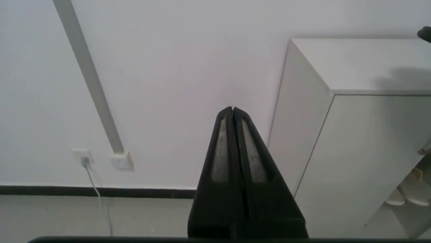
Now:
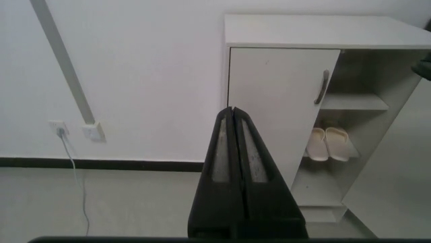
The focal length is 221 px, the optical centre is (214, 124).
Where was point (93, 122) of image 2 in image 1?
[122, 151]
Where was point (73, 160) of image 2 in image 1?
[96, 189]
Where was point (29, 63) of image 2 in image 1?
[55, 91]
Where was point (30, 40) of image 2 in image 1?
[57, 67]
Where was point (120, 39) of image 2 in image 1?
[163, 65]
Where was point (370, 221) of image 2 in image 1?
out of view
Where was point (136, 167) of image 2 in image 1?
[166, 195]
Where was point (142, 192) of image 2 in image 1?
[175, 225]
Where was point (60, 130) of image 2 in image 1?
[84, 159]
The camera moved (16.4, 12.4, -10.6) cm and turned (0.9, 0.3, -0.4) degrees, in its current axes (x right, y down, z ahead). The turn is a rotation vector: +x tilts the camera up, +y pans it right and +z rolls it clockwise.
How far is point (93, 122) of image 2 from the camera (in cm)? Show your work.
Same point in image 1: (122, 151)
Lens distortion: small
Corrected for the turn = (122, 151) rotated by (-0.9, -0.3, 0.4) degrees = (120, 154)
Disparity in y = 154 - 122 = 32 px
Pixels from centre = 154 - 124 = 30 px
Depth = (focal length · move down - pixels from centre · move ahead) / disparity = (221 · 12.4 - 30 · (-10.6)) / 32 = (2740.4 - (-318)) / 32 = 3058.4 / 32 = 95.6 cm
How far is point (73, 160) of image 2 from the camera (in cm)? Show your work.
Same point in image 1: (96, 189)
Lens distortion: small
Corrected for the turn = (96, 189) rotated by (-0.9, -0.3, 0.4) degrees = (93, 192)
Disparity in y = 192 - 160 = 32 px
Pixels from centre = 192 - 124 = 68 px
Depth = (focal length · move down - pixels from centre · move ahead) / disparity = (221 · 12.4 - 68 · (-10.6)) / 32 = (2740.4 - (-720.8)) / 32 = 3461.2 / 32 = 108.2 cm
